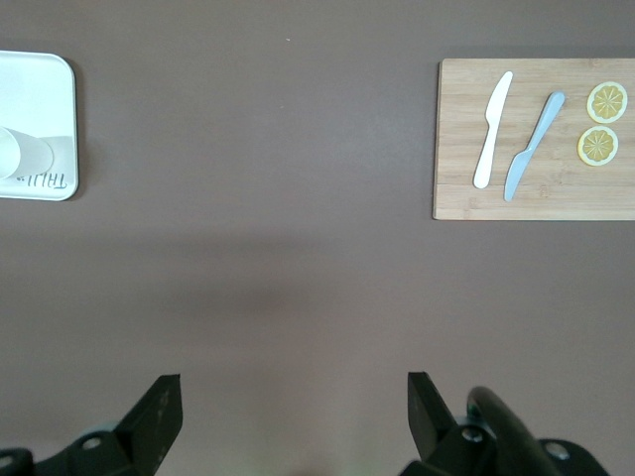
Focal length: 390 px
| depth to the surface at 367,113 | 59 centimeters |
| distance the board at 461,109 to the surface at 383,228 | 21 centimeters |
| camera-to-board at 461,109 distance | 57 centimeters |
